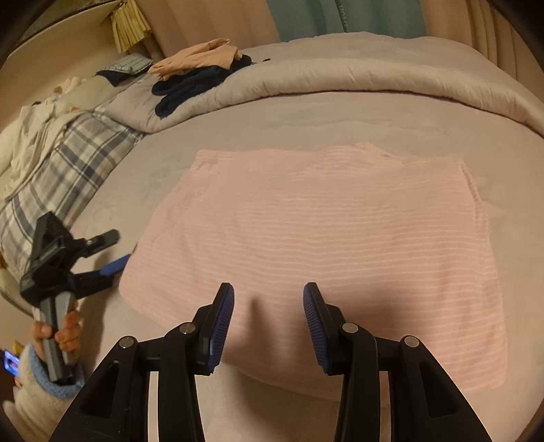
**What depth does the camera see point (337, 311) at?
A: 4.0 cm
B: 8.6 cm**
B

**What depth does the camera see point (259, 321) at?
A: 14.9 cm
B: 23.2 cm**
A

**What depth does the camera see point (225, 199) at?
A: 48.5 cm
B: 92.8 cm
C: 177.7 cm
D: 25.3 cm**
D

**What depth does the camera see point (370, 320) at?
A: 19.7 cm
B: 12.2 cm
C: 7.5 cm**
B

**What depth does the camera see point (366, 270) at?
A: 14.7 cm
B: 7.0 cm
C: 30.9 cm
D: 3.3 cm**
A

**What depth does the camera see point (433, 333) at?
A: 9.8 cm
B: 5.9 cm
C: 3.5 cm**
A

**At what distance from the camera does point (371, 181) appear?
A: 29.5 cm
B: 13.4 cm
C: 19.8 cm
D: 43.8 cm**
C

